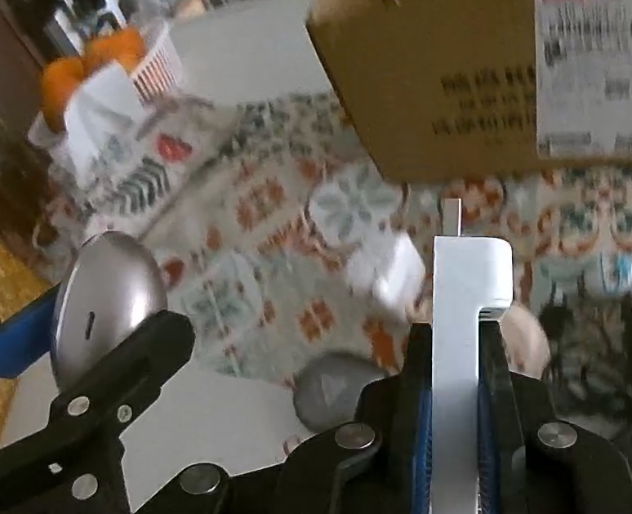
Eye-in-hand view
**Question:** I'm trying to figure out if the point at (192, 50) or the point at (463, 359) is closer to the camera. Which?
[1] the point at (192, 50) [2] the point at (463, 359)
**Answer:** [2] the point at (463, 359)

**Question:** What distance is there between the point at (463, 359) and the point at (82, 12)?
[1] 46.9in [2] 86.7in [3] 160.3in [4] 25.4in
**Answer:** [2] 86.7in

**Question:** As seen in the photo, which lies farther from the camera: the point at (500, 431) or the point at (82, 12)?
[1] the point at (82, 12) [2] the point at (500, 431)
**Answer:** [1] the point at (82, 12)

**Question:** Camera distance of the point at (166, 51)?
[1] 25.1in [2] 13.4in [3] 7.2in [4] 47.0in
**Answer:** [1] 25.1in

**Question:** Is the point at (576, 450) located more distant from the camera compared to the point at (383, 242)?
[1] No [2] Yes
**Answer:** [1] No

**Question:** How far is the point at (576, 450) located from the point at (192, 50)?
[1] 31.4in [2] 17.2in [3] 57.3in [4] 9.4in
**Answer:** [1] 31.4in

